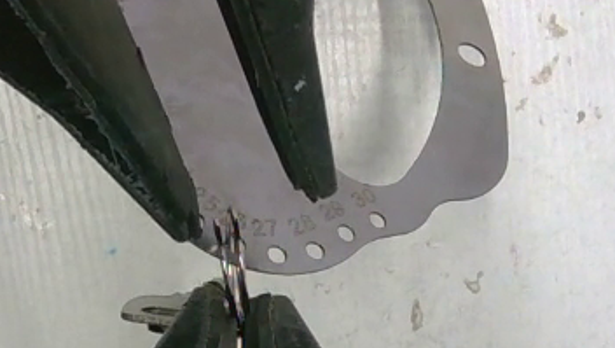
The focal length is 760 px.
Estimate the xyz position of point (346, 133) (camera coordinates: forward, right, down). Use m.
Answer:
(0.269, 0.013, -0.014)

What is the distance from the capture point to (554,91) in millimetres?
279

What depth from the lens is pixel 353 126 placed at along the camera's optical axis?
26.9 cm

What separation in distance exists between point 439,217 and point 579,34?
0.270 feet

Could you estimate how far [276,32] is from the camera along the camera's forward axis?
10.8 cm

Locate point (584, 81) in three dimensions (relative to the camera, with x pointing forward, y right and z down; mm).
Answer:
(281, 99, -33)

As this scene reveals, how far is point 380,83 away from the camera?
0.884ft

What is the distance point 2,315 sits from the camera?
9.98 inches

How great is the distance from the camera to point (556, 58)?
27.9 centimetres

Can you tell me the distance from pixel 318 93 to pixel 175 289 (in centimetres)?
15.9

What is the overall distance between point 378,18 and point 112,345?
0.481ft

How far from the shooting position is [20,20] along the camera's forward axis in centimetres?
9.8

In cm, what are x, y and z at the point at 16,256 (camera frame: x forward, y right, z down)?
(25.4, -10.0, 2.8)

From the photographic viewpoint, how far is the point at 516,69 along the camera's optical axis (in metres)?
0.277

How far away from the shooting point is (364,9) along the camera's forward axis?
26.8 centimetres
